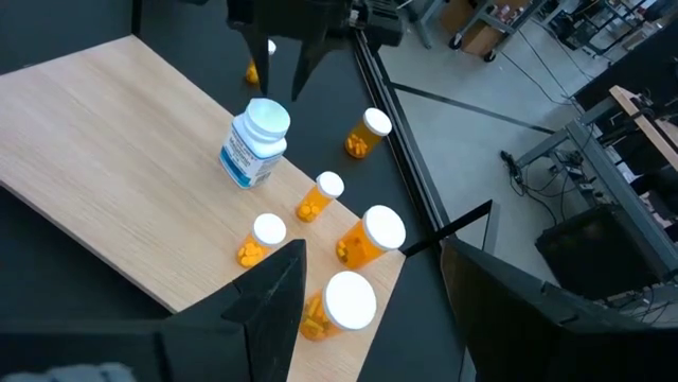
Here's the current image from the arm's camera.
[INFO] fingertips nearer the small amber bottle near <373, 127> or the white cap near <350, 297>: The white cap.
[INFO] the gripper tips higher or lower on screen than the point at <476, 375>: Higher.
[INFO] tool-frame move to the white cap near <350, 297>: 0.4 centimetres left, then 11.3 centimetres down, then 12.4 centimetres forward.
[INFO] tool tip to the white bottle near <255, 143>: 21.4 centimetres.
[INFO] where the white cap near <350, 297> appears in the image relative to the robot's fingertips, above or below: Below.
